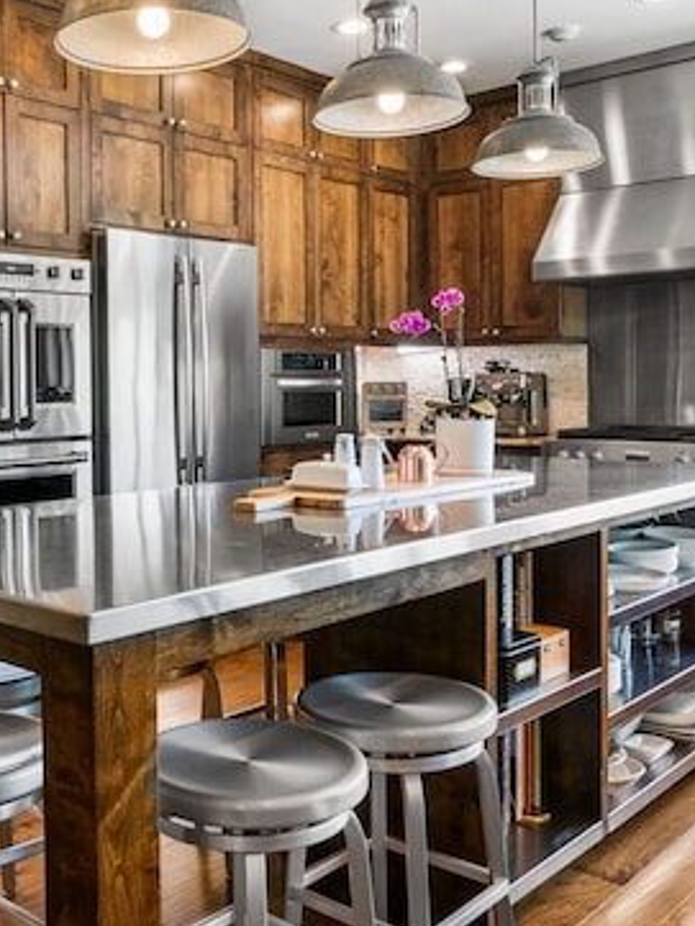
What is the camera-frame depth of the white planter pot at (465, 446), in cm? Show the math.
Edge pixels: (435, 446), (495, 446)
True span across the line of sight ~ 16.2 cm
Apparent span = 495 - 435 = 60 px
Focal length ~ 1030 px
Distance = focal length * true span / apparent span = 1030 * 16.2 / 60 = 278.1 cm
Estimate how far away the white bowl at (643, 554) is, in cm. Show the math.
Edge pixels: (609, 550), (679, 559)
True span across the line of sight ~ 19.1 cm
Apparent span = sqrt((679 - 609)**2 + (559 - 550)**2) = 71 px
Distance = focal length * true span / apparent span = 1030 * 19.1 / 71 = 277.1 cm
